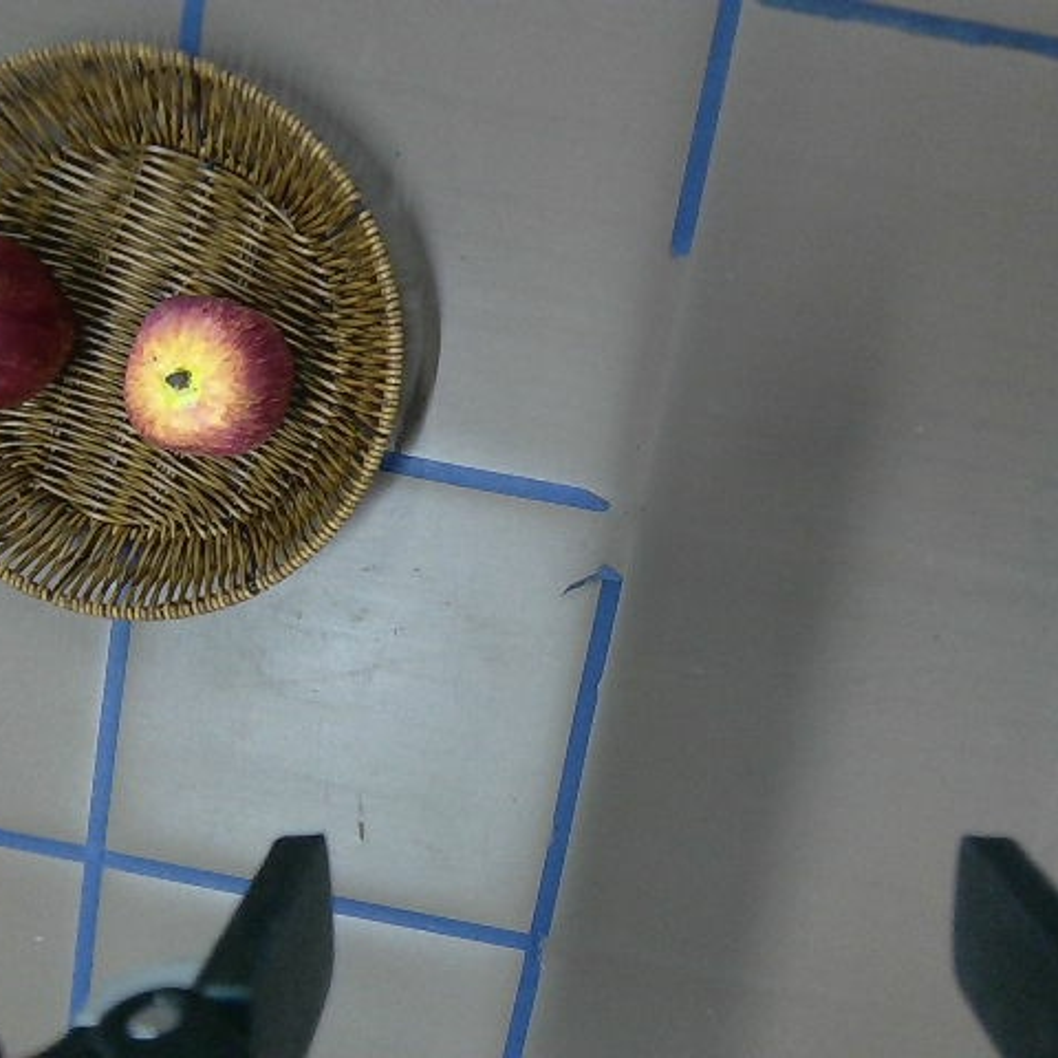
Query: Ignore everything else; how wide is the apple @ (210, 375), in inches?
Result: 2.6 in.
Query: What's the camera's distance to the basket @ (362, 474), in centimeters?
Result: 45.6 cm.
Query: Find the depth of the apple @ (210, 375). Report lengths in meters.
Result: 0.420 m.
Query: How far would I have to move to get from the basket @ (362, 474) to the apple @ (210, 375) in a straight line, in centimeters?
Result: 7.7 cm.
